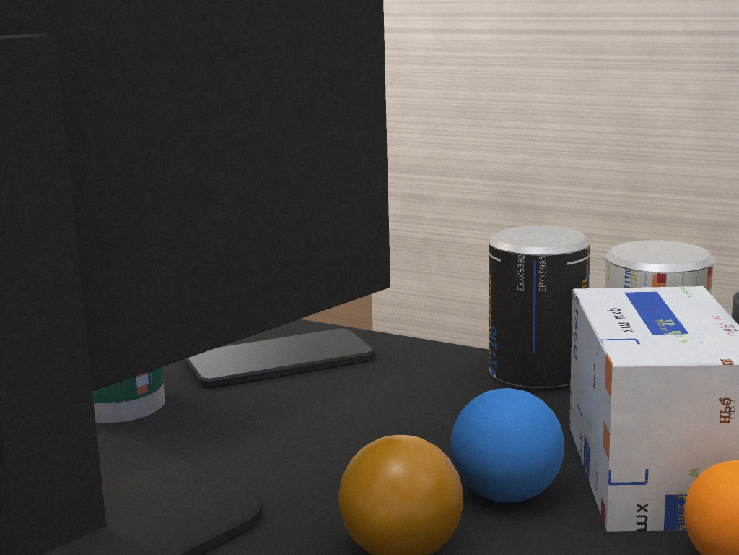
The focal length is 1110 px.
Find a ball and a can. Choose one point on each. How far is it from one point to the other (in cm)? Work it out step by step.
Ball: at (400, 496), depth: about 56.4 cm
Can: at (534, 304), depth: about 80.2 cm
Gap in the image plane: about 13.8 cm
Depth gap = 80.2 - 56.4 = 23.8 cm
Distance = sqrt(gap in the image plane^2 + depth gap^2) = sqrt(13.8^2 + 23.8^2) = 27.5 cm
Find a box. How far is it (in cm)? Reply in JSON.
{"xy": [652, 398], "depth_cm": 59.8}
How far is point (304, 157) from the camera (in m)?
0.729
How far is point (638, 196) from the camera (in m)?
1.155
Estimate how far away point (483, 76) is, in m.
1.208
